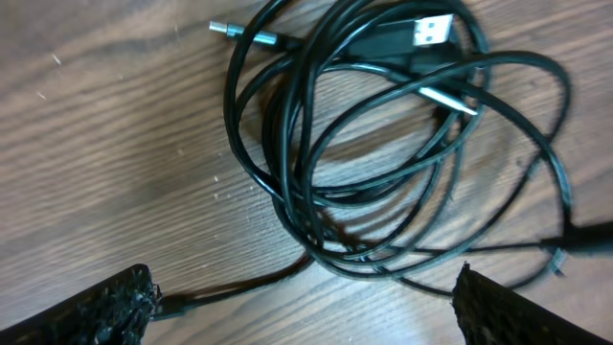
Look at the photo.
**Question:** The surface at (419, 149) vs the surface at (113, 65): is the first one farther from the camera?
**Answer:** Yes.

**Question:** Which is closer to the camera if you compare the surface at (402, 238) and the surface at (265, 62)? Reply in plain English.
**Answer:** Should be the surface at (265, 62).

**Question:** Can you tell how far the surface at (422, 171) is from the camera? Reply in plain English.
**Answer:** Its depth is about 17.9 cm.

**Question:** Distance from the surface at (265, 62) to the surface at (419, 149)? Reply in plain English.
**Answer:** Close to 9.4 cm.

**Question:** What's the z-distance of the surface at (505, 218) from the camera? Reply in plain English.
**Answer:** Its depth is about 19.9 cm.

